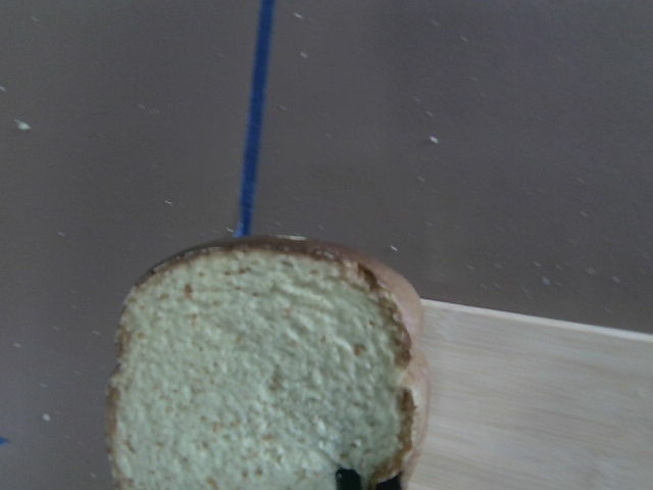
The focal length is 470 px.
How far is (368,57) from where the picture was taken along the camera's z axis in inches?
10.62

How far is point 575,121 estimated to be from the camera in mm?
238

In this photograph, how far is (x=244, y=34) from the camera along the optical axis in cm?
29.4

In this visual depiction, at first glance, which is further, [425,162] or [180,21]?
[180,21]

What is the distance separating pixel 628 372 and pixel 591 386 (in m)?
0.018

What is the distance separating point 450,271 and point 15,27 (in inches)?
14.28

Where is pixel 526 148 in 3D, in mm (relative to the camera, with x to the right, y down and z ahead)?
(103, -49, 245)

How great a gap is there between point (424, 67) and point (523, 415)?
7.32 inches

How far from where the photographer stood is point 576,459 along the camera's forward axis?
211 millimetres

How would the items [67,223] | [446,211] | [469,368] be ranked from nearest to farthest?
1. [469,368]
2. [446,211]
3. [67,223]

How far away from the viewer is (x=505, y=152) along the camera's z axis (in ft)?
0.813

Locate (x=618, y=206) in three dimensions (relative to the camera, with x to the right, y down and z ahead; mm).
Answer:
(143, -18, 232)

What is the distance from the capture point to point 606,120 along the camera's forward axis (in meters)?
0.233

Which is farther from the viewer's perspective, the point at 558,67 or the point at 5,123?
the point at 5,123

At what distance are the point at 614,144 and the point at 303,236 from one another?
17.0 cm

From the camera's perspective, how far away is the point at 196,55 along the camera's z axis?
30.4 centimetres

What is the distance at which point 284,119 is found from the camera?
28.6 centimetres

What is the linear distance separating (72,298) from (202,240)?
0.114 metres

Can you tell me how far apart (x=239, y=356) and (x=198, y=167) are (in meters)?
0.182

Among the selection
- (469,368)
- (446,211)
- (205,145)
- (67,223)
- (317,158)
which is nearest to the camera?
(469,368)

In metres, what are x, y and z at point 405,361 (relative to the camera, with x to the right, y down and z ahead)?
(0.023, 0.035, 0.141)

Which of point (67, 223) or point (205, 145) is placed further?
point (67, 223)

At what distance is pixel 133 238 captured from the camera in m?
0.321
